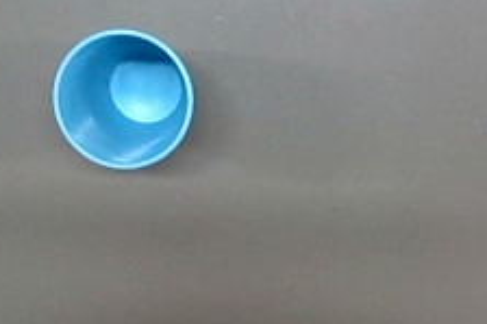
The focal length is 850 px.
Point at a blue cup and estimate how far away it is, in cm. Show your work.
Location: (125, 90)
Edges: (123, 29), (123, 168)
Apparent size = 168 − 29 = 139 px
Real size ≈ 8.9 cm
Depth = focal length × real size ÷ apparent size = 850 × 8.9 ÷ 139 = 54.4 cm
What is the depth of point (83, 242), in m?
0.595
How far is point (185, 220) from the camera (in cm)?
59.8
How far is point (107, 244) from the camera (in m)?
0.597
